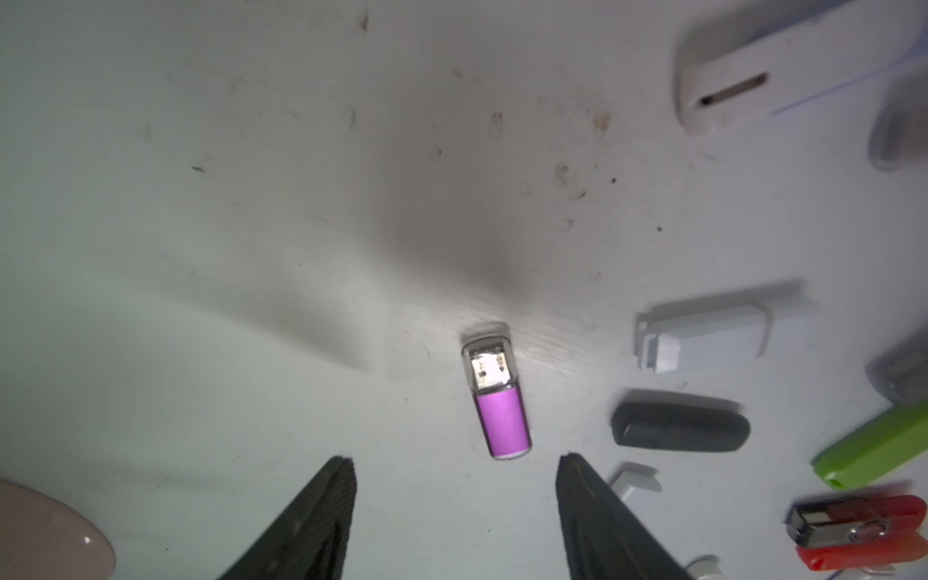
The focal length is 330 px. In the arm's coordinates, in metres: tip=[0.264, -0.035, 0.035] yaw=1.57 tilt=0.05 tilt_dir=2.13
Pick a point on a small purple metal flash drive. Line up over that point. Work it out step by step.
Small purple metal flash drive: pixel (497, 401)
Going straight down, the gripper lands at: (458, 393)
Gap right in the image ≈ 0.014 m
Gap up in the image ≈ 0.004 m
Image right, in the arm's axes = (cos(yaw), sin(yaw)) = (cos(1.57), sin(1.57)) = (0.001, 1.000)
Image up, in the arm's axes = (-sin(yaw), cos(yaw)) = (-1.000, 0.001)
Move = gap right × image right + gap up × image up = 0.014 × (0.001, 1.000) + 0.004 × (-1.000, 0.001) = (-0.004, 0.014) m
New position = tip + move = (0.264, -0.035) + (-0.004, 0.014) = (0.260, -0.021) m
Distance to move = √((-0.004)² + 0.014²) = 0.015 m
Lined up already (within 0.02 m)? 0.015 < 0.02, so yes
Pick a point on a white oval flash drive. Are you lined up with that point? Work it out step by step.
White oval flash drive: pixel (804, 65)
Going straight down, the gripper lands at: (458, 393)
Gap right in the image ≈ 0.084 m
Gap up in the image ≈ 0.098 m
Image right, in the arm's axes = (cos(yaw), sin(yaw)) = (cos(1.57), sin(1.57)) = (0.001, 1.000)
Image up, in the arm's axes = (-sin(yaw), cos(yaw)) = (-1.000, 0.001)
Move = gap right × image right + gap up × image up = 0.084 × (0.001, 1.000) + 0.098 × (-1.000, 0.001) = (-0.098, 0.084) m
New position = tip + move = (0.264, -0.035) + (-0.098, 0.084) = (0.166, 0.049) m
Distance to move = √((-0.098)² + 0.084²) = 0.129 m
Lined up (within 0.02 m)? 0.129 ≥ 0.02, so no
